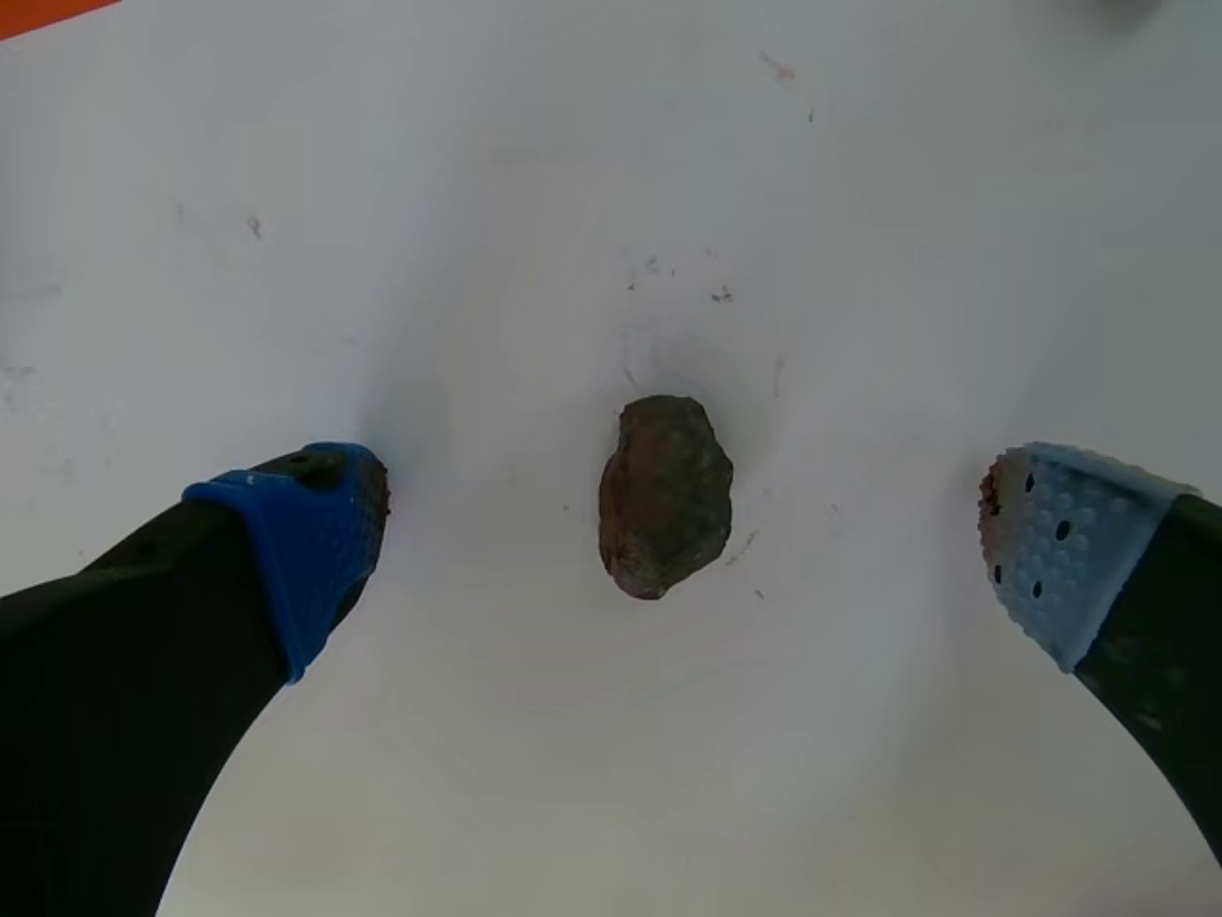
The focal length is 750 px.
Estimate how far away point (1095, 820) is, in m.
0.14
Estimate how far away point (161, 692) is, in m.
0.07
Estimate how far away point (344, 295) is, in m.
0.11
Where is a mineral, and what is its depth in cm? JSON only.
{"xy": [663, 493], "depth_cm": 10.3}
